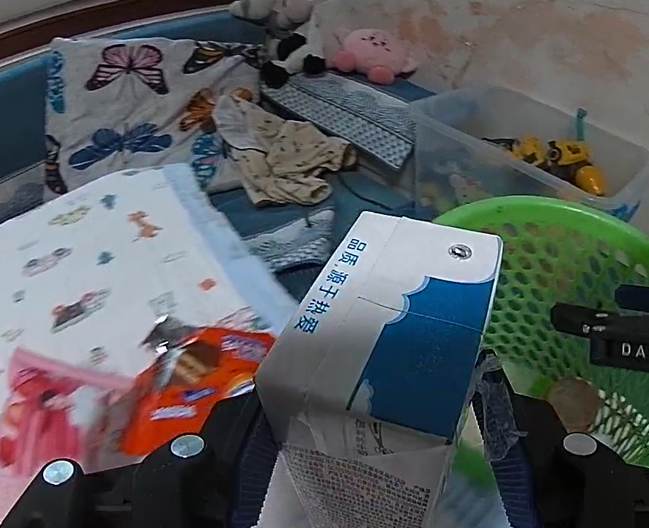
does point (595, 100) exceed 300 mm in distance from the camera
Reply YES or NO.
YES
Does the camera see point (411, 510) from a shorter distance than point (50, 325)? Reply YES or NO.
YES
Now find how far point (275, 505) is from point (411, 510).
148 mm
